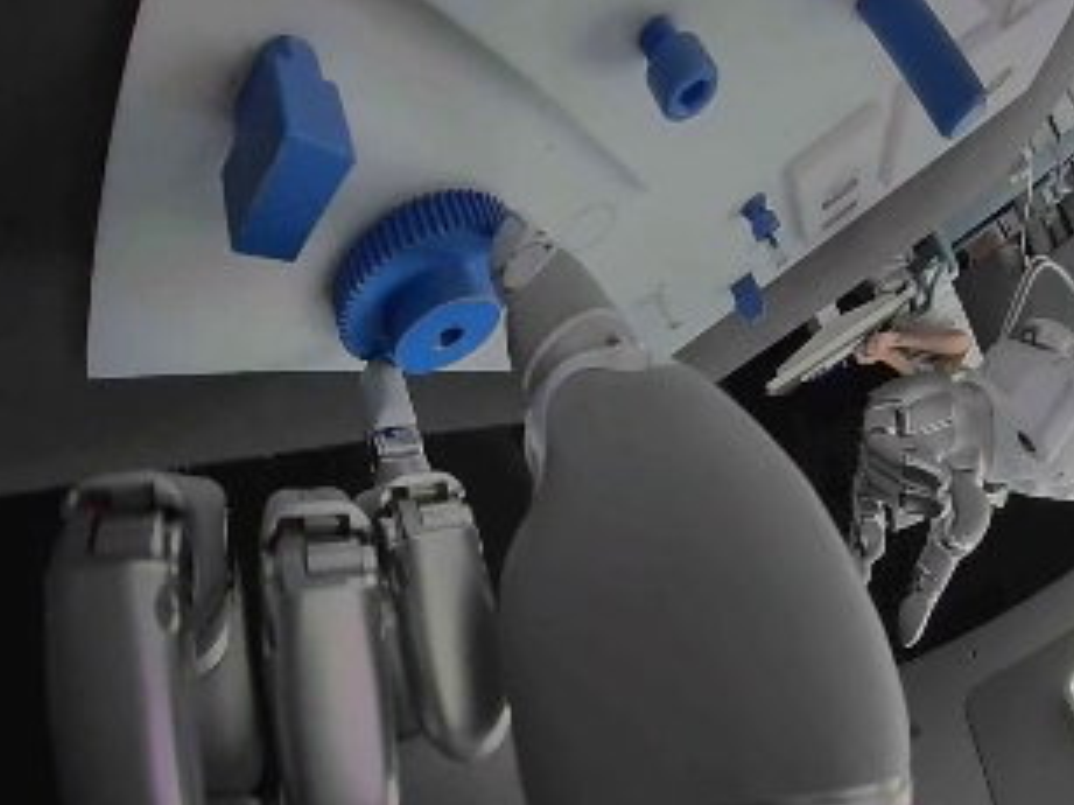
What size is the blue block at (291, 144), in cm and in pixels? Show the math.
Physical size ~ 3.0 cm
Opposite edges: (272, 256), (309, 46)
Apparent size = sqrt((309 - 272)**2 + (256 - 46)**2) = 213 px
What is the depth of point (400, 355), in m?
0.132
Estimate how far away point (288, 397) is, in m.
0.184
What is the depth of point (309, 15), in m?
0.061
